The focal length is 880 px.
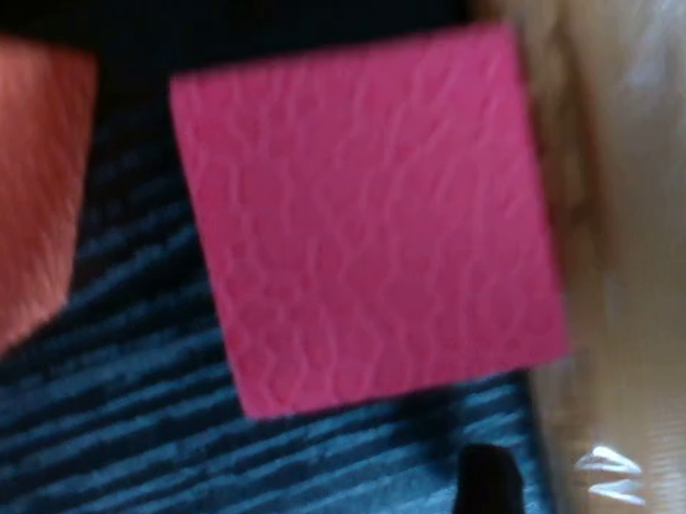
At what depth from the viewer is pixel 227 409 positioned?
12.7cm

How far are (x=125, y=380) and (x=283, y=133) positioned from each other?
5.3cm

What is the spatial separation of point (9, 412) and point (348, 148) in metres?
0.068

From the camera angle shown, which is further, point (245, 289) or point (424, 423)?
point (424, 423)

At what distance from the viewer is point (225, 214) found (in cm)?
9.0

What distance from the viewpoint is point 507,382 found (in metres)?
0.128

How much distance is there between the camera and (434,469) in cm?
12.9

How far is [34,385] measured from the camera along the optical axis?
0.413 ft

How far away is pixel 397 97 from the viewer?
0.089 metres

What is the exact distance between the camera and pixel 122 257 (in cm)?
12.3

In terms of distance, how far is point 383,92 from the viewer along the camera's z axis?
89mm

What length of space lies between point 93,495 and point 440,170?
0.241 feet

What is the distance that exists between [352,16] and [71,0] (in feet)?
0.119

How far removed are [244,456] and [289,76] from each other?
62mm

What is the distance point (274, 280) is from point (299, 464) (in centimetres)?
4.7

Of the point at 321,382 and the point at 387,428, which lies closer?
the point at 321,382

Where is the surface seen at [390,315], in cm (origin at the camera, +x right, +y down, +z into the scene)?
(0.5, 0.6, 9.1)

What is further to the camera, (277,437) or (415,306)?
(277,437)

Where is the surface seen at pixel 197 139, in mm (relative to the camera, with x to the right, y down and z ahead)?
(-14, -12, 89)

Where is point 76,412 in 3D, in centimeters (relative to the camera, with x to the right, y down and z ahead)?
(-3.7, 2.2, 12.6)

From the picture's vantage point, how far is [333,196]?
90mm
